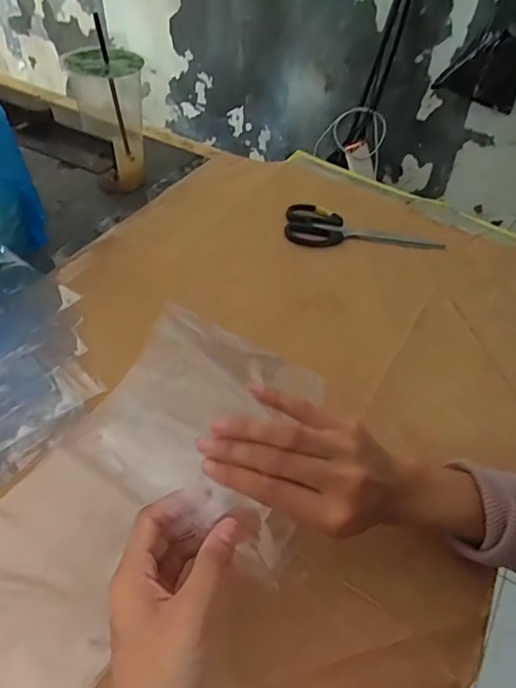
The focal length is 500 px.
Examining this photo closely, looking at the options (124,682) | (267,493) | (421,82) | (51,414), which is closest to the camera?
(124,682)

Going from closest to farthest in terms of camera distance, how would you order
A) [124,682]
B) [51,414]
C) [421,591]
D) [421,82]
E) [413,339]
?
1. [124,682]
2. [421,591]
3. [51,414]
4. [413,339]
5. [421,82]

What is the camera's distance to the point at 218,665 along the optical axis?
0.305 meters

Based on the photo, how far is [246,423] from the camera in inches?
11.22

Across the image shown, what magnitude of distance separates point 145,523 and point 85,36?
1421 millimetres

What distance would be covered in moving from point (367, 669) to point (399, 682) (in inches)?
0.78

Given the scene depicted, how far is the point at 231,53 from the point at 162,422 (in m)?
1.024

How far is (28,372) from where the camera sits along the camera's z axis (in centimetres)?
43.4

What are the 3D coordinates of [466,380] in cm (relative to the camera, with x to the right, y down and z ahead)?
(20.8, 3.7, 50.2)

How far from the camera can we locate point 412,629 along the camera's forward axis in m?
0.322

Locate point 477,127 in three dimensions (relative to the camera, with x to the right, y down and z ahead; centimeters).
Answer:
(42.7, -42.1, 97.5)

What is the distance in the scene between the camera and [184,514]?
0.295 m

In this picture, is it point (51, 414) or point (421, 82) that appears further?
point (421, 82)

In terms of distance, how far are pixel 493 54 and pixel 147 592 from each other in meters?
0.937

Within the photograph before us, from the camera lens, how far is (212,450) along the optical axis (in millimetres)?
288

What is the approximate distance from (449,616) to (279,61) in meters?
1.087

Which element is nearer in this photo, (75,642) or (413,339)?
(75,642)

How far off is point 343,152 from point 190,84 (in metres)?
0.469

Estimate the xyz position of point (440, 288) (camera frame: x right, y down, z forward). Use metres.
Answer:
(0.206, -0.062, 0.565)

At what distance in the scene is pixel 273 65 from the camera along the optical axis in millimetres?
1089

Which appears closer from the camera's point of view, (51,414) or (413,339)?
(51,414)

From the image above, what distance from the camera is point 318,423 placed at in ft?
1.017

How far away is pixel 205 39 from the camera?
1.140 m
